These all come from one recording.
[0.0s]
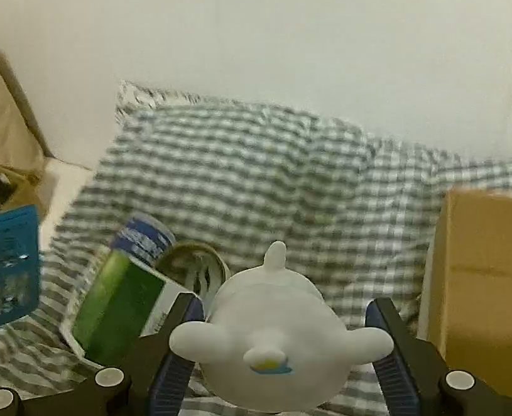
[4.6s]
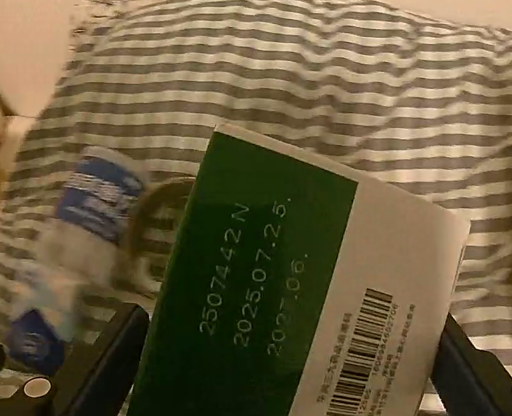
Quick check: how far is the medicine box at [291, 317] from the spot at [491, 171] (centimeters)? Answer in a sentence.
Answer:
The real-world distance between the medicine box at [291, 317] and the spot at [491, 171] is approximately 22.1 cm.
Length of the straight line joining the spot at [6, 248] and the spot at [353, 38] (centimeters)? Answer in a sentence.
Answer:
The actual distance between the spot at [6, 248] and the spot at [353, 38] is close to 32.8 cm.
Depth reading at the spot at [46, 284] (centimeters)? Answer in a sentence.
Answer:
The camera is separated from the spot at [46, 284] by 21.7 cm.
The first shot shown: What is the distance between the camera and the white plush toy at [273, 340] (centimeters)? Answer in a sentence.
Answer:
The image puts the white plush toy at [273, 340] at a depth of 8.9 cm.
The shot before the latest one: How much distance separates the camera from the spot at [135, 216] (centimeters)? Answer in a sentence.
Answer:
The z-distance from the camera to the spot at [135, 216] is 39.1 cm.
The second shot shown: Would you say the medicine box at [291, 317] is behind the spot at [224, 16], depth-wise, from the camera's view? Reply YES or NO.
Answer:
NO
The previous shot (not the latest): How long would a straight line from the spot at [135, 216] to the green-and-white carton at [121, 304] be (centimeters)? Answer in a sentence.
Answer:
Measured point to point, the spot at [135, 216] and the green-and-white carton at [121, 304] are 13.5 cm apart.
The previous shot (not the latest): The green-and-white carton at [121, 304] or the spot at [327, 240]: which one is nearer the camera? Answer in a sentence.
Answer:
Comparing how far the green-and-white carton at [121, 304] and the spot at [327, 240] are from the camera, the nearer is the green-and-white carton at [121, 304].
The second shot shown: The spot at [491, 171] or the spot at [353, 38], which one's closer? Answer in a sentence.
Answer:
When the spot at [353, 38] and the spot at [491, 171] are compared by distance to the camera, the closer is the spot at [491, 171].
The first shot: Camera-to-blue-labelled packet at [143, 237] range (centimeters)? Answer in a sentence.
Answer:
From the lens, the blue-labelled packet at [143, 237] is about 37.5 cm away.
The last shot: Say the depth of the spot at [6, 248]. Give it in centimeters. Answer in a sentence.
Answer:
The spot at [6, 248] appears at a camera distance of 26.4 cm.
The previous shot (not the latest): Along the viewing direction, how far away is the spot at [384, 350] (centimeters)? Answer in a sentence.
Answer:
The camera is separated from the spot at [384, 350] by 8.2 cm.
